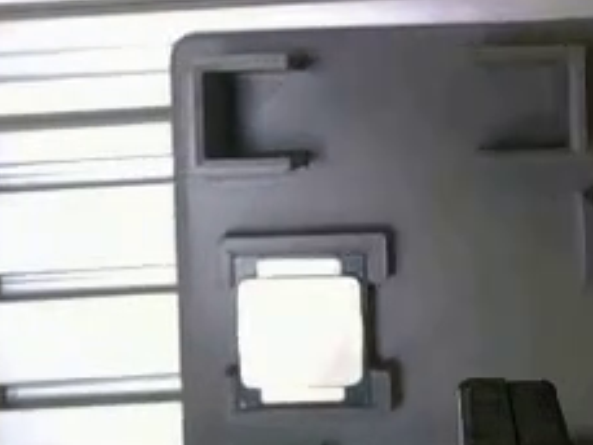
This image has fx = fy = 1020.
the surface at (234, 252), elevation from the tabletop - 1.6cm.
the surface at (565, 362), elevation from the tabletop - 0.0cm.
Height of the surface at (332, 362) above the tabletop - 2.0cm.
